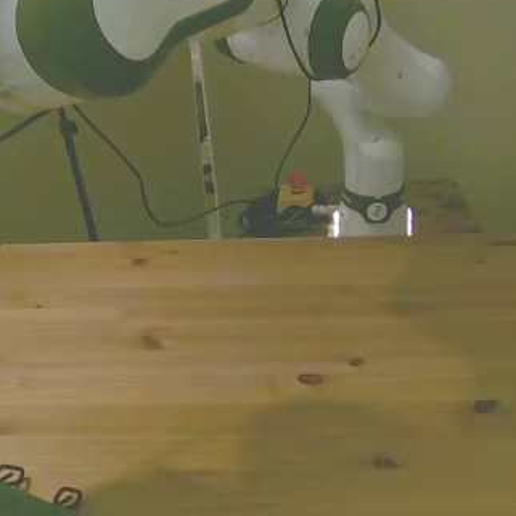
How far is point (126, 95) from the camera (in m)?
0.458
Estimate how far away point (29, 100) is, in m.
0.483
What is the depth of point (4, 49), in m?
0.445
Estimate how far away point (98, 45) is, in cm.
41.6
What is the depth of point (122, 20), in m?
0.421
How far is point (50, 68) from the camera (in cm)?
42.7
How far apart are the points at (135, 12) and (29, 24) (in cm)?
7.0
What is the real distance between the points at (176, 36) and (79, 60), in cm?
9.3
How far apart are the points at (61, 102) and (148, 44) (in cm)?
8.6
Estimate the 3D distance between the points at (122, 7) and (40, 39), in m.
0.058
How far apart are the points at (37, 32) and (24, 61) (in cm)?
3.5
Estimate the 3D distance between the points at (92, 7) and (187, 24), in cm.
10.2
